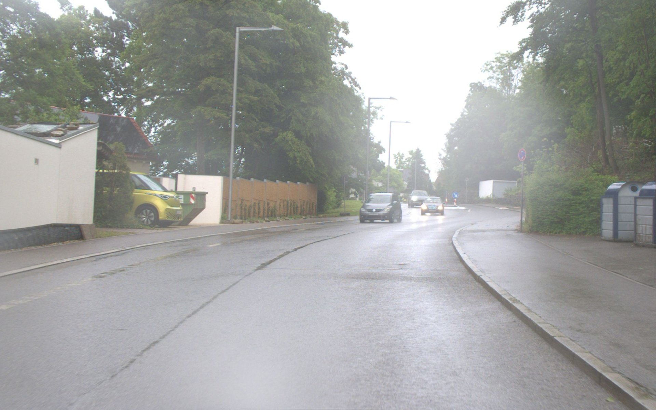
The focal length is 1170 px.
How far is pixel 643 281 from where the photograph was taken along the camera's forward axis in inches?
733

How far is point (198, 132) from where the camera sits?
227ft

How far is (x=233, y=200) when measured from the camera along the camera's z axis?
49123 millimetres

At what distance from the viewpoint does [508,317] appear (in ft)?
45.0

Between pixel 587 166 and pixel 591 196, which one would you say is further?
pixel 587 166

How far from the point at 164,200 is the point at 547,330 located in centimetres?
2784

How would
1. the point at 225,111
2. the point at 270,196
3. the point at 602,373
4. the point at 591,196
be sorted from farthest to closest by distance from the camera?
the point at 225,111 > the point at 270,196 > the point at 591,196 > the point at 602,373

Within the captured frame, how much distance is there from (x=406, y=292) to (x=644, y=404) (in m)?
8.85

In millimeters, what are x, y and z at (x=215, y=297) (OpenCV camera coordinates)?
(-1453, 1266, 15471)

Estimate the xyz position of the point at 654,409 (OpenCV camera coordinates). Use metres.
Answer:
(2.20, 1.39, 7.84)

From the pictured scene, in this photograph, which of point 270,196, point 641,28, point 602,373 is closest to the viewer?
point 602,373

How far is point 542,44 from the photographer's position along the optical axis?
42.9m

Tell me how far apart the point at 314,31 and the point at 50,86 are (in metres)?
19.9

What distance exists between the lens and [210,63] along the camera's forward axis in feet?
206

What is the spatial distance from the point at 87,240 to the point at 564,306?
15822 millimetres

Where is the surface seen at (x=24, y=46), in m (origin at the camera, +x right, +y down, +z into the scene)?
(-12.48, -6.34, 48.40)

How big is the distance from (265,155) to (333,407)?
6201 centimetres

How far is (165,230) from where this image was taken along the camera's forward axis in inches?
1398

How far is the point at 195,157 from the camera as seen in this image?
71502 mm

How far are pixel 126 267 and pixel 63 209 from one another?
652 cm

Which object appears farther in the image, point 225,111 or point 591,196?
point 225,111

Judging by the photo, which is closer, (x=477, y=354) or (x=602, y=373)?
(x=602, y=373)

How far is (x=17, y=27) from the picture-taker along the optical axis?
5034 centimetres
